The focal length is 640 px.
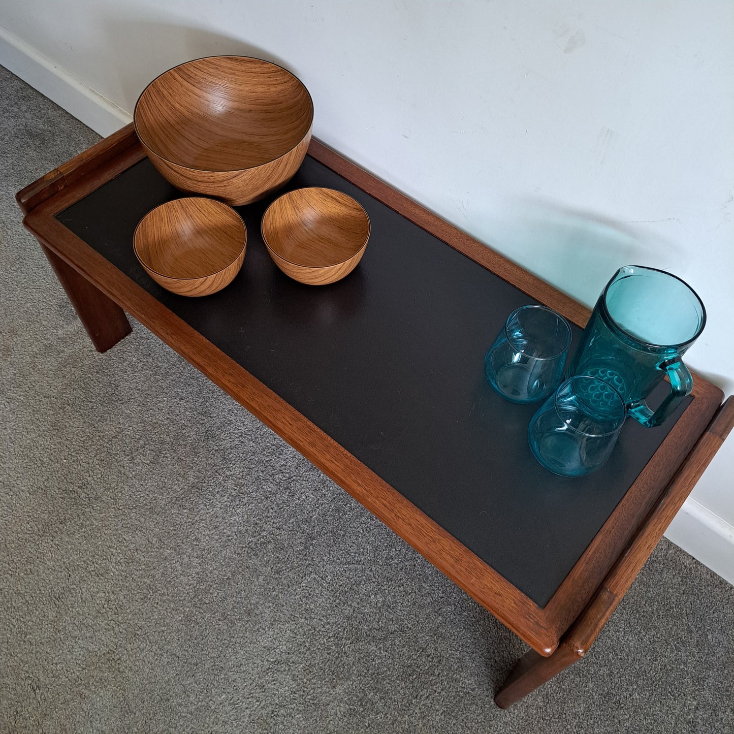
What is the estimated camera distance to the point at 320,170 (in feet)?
3.53

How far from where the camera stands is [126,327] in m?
1.38

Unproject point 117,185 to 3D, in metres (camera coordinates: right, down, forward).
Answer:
(-0.41, -0.30, 1.05)

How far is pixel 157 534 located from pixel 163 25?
3.05ft

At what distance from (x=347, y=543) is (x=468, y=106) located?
2.49ft

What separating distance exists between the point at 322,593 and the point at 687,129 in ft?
2.92

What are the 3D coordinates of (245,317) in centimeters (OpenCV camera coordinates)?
(-18, -7, 93)

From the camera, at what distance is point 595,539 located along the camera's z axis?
0.76 m

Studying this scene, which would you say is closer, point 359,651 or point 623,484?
point 623,484

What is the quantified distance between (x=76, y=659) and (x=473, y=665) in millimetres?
655

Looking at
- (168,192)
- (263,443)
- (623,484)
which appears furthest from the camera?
(263,443)

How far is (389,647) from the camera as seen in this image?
1.08m

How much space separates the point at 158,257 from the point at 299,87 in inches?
14.0

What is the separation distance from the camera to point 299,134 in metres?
1.02

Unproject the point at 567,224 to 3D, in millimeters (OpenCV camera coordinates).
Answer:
(274, -195, 880)

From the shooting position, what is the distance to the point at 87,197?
1.03 metres

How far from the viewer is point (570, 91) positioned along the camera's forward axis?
0.75 meters

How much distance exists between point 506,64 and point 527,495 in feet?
1.72

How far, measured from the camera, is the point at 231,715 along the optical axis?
3.36 feet

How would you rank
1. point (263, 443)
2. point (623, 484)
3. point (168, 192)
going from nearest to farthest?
point (623, 484), point (168, 192), point (263, 443)

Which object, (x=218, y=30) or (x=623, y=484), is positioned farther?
(x=218, y=30)

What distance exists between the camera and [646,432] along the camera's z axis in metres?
0.84
